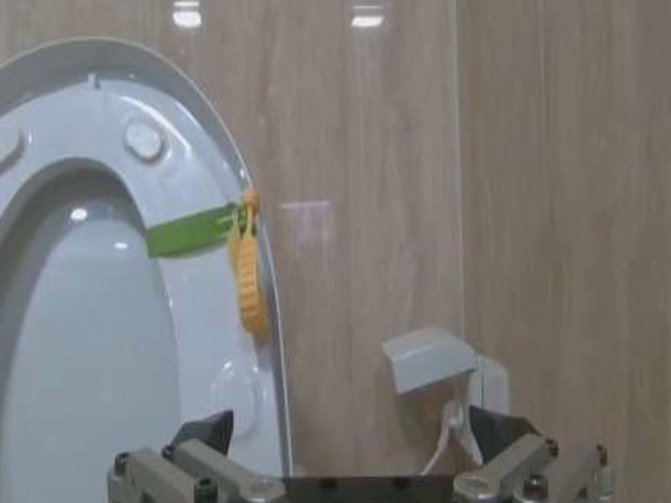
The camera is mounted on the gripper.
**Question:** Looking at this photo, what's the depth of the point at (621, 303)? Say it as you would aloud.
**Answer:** three hundred ninety-eight millimetres

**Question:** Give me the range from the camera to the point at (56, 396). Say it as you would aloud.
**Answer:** four hundred forty millimetres

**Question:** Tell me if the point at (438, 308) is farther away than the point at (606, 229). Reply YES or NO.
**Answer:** YES

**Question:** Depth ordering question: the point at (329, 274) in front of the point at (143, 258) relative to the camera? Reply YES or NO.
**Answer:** NO

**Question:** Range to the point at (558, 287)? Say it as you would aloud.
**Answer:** four hundred eighty-seven millimetres

